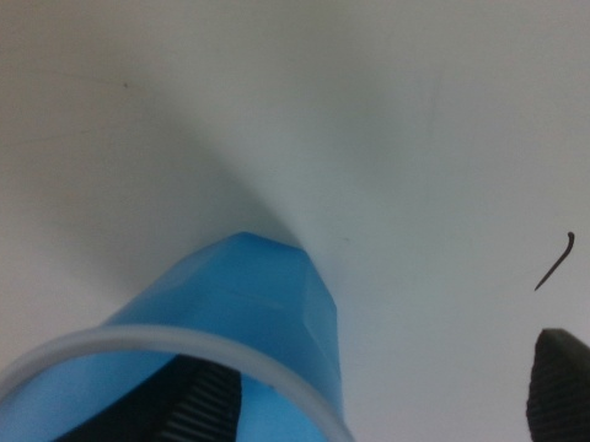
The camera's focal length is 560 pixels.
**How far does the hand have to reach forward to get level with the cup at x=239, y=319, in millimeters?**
21

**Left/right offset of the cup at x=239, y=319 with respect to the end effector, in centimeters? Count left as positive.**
4

